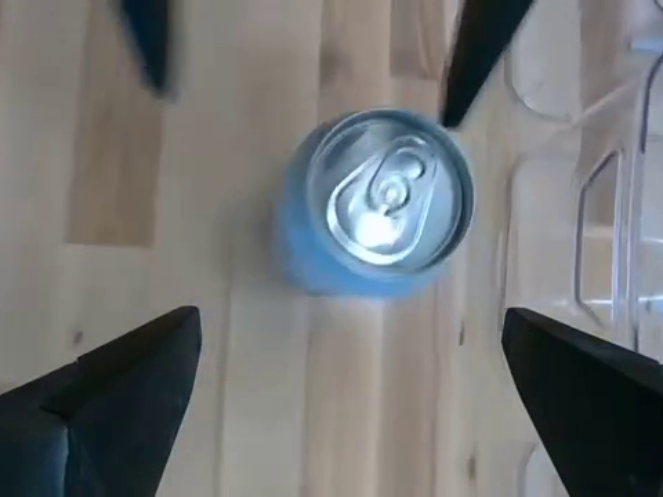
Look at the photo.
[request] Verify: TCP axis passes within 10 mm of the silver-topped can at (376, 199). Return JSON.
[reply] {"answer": false}
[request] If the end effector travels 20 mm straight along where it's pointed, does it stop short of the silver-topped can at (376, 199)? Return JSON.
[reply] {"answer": true}
